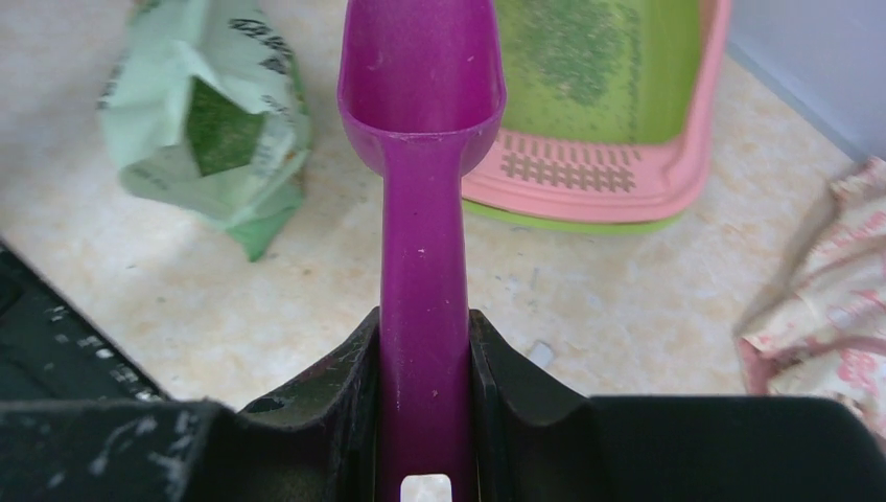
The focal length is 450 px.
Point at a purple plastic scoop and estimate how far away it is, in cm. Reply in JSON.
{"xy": [419, 78], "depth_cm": 18.0}
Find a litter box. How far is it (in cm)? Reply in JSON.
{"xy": [595, 162], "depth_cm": 40.6}
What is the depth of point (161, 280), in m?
0.453
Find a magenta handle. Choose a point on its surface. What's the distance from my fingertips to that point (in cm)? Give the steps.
Where the fingertips would meet: pixel (431, 316), depth ≈ 14.9 cm
Magenta handle: pixel (425, 352), depth ≈ 10.9 cm
Forward = object depth - fingertip depth = 10.9 - 14.9 = -4.0 cm
Right of the fingertips ≈ 0.0 cm
Down from the fingertips ≈ 0.3 cm
Distance = sqrt(forward^2 + right^2 + down^2) = sqrt((-4.0)^2 + 0.0^2 + 0.3^2) = 4.0 cm
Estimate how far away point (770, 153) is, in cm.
52.9
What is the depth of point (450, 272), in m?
0.119
